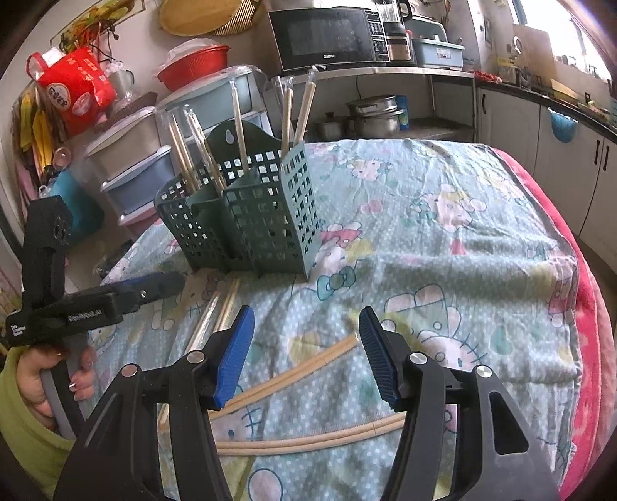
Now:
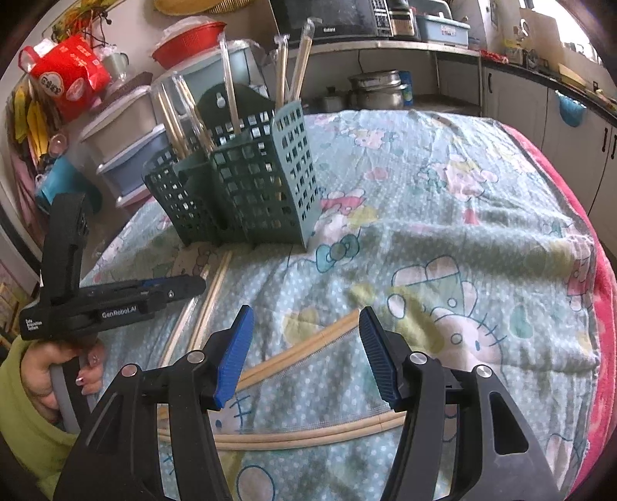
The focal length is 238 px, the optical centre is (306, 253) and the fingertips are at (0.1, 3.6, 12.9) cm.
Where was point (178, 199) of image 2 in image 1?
[188, 228]
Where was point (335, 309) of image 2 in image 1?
[334, 333]
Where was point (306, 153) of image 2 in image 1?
[309, 191]
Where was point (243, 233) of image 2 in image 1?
[250, 263]
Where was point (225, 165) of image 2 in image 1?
[236, 203]
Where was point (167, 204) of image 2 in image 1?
[178, 232]
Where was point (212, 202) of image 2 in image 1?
[221, 233]
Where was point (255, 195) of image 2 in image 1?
[263, 230]
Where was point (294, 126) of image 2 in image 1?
[299, 168]
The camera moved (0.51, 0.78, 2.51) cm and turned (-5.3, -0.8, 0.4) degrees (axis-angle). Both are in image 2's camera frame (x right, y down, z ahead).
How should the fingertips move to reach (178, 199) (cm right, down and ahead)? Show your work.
Match in image 1: (188, 228)
Lens distortion: too large to triangulate
Depth ≈ 22.4 cm
Right of the camera ≈ -13.8 cm
Down from the camera ≈ -5.8 cm
Offset = (right, down, depth) - fingertips = (-13.8, -5.8, 22.4) - (0.1, 3.6, 12.9) = (-13.9, -9.4, 9.5) cm
Would the fingertips close on that exact spot? no
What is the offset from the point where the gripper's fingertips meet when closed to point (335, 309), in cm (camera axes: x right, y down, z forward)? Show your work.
Match in image 1: (334, 333)
Lens distortion: small
Without the rotation = (334, 333) rotated by (5.3, 0.8, -0.4) degrees = (337, 309)
Parallax in x = 337 - 335 = 2 px, too small to triangulate
Depth ≈ 16.8 cm
Right of the camera ≈ 2.1 cm
Down from the camera ≈ 4.1 cm
Offset = (right, down, depth) - fingertips = (2.1, 4.1, 16.8) - (0.1, 3.6, 12.9) = (2.0, 0.5, 3.9) cm
Would the fingertips close on that exact spot? no
